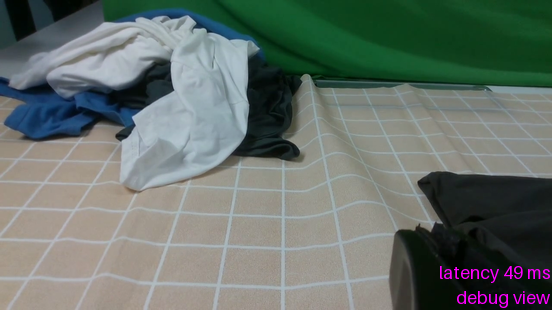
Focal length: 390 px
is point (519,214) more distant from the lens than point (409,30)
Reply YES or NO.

NO

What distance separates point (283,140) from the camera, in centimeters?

That's 44 centimetres.

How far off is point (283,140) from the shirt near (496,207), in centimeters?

My estimate is 22 centimetres.

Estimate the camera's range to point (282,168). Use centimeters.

About 42 centimetres.

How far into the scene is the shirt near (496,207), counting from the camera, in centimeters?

It's about 36 centimetres away.

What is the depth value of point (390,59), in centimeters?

Around 63 centimetres.

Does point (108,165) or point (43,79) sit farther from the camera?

Point (43,79) is further.

